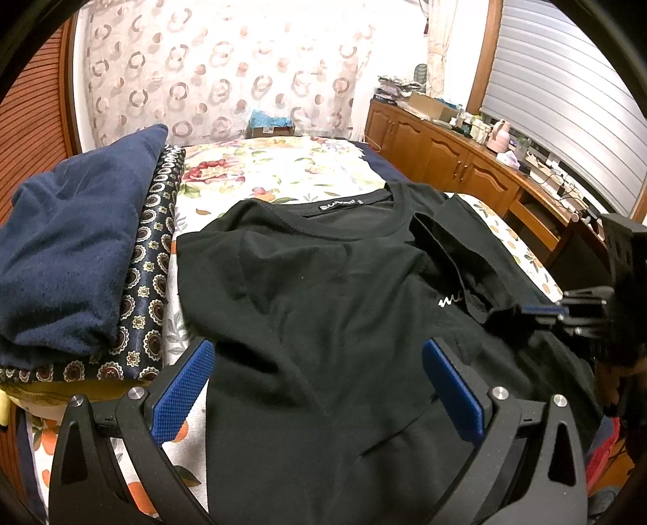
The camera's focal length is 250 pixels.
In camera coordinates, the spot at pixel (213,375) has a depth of 126 mm.
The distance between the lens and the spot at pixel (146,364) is 90 mm.
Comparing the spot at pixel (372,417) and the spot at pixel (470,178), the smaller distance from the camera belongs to the spot at pixel (372,417).
